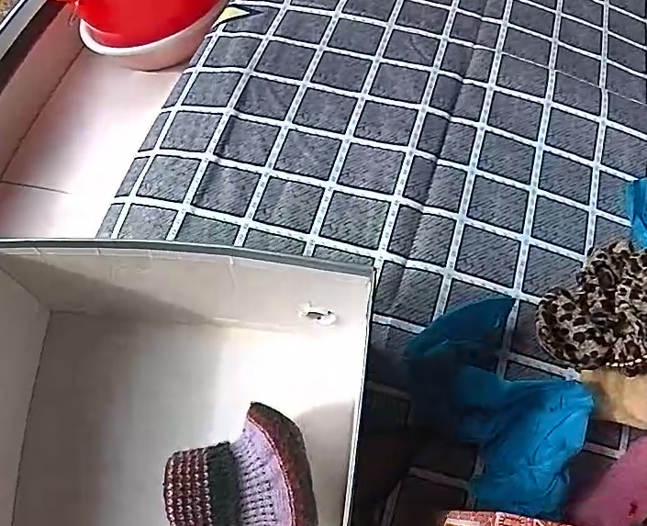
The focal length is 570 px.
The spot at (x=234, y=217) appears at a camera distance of 0.354 m.
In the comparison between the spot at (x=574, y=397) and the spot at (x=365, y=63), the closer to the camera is the spot at (x=574, y=397).
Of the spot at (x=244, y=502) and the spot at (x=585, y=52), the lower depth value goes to the spot at (x=244, y=502).
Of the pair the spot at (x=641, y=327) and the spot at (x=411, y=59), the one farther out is the spot at (x=411, y=59).
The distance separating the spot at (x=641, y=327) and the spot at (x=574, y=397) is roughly 0.053 m.
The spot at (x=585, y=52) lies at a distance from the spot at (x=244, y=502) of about 0.417 m.
